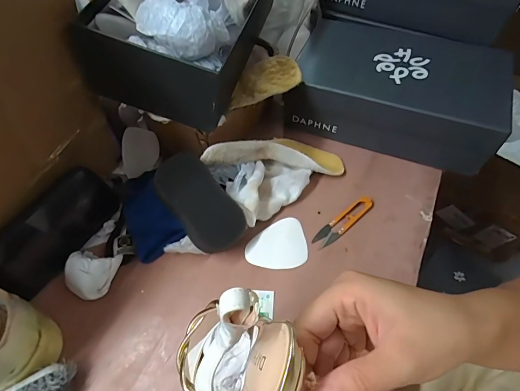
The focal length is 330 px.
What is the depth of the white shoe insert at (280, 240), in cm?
43.1
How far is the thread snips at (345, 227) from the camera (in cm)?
45.0
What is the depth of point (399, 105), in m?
0.474
